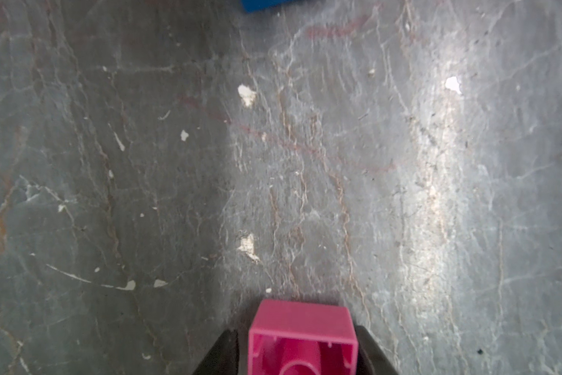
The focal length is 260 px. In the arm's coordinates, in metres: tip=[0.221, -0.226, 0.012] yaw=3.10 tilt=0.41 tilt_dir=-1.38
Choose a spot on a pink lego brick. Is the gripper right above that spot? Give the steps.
Pink lego brick: at (302, 345)
Going straight down, the gripper lands at: (292, 346)
Error right in the image: about 0.005 m
Error up in the image: about 0.010 m
Image right, in the arm's axes = (cos(yaw), sin(yaw)) = (cos(3.10), sin(3.10)) = (-0.999, 0.042)
Image up, in the arm's axes = (-sin(yaw), cos(yaw)) = (-0.042, -0.999)
Move = error right * image right + error up * image up = 0.005 * (-0.999, 0.042) + 0.010 * (-0.042, -0.999) = (-0.005, -0.010) m
New position = tip + move = (0.221, -0.226) + (-0.005, -0.010) = (0.216, -0.236) m
Length of the move = sqrt((-0.005)^2 + (-0.010)^2) = 0.011 m
Lined up (within 0.02 m)? 0.011 < 0.02, so yes
